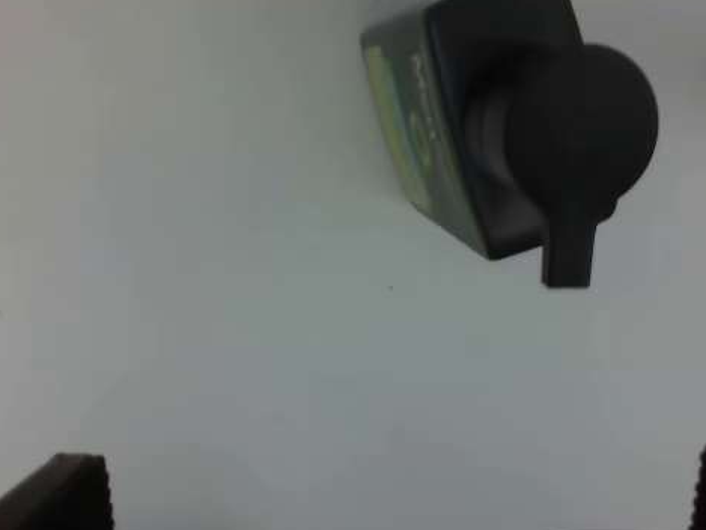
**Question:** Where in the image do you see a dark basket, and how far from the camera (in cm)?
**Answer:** dark basket not visible

